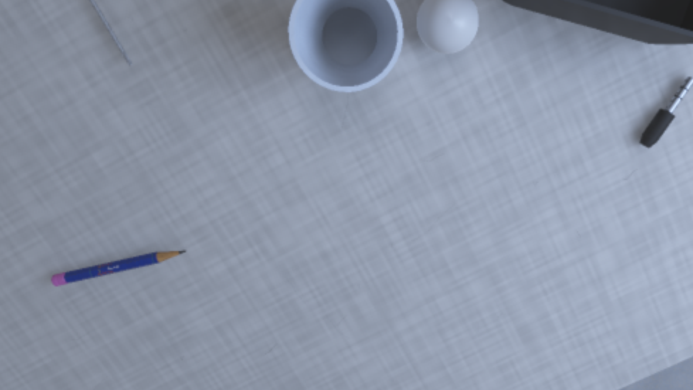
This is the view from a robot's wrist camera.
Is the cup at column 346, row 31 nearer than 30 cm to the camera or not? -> No.
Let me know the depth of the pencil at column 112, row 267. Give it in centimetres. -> About 43.8 cm.
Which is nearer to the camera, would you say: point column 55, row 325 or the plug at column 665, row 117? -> The plug at column 665, row 117 is closer.
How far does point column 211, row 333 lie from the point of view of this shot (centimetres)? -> Close to 46.2 cm.
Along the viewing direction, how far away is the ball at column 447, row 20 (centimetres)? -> About 34.8 cm.
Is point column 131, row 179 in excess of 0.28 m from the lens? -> Yes.
